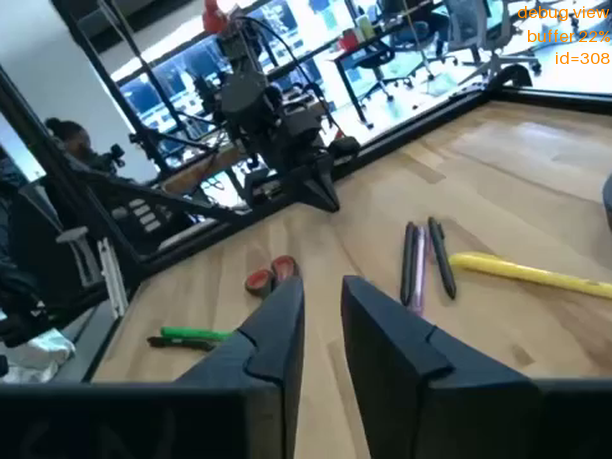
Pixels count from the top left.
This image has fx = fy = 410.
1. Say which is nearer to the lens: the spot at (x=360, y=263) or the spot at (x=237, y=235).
spot at (x=360, y=263)
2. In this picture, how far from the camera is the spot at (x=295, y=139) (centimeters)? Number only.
57.3
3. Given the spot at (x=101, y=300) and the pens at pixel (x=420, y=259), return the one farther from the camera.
spot at (x=101, y=300)
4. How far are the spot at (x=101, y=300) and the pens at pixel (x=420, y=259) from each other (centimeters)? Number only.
65.5
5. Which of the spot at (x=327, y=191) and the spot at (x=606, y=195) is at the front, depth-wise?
spot at (x=606, y=195)
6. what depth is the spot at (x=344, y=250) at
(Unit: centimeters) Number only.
52.5
